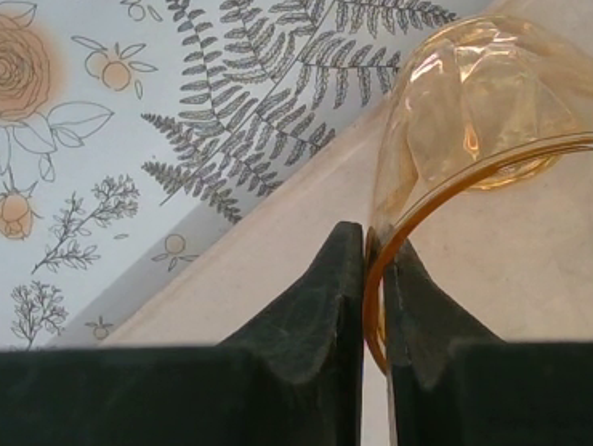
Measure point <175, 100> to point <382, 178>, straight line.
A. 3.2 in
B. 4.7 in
A
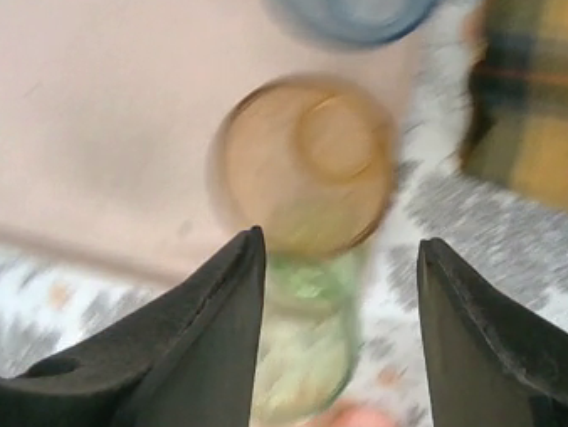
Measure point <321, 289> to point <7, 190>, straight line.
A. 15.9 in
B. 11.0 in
B
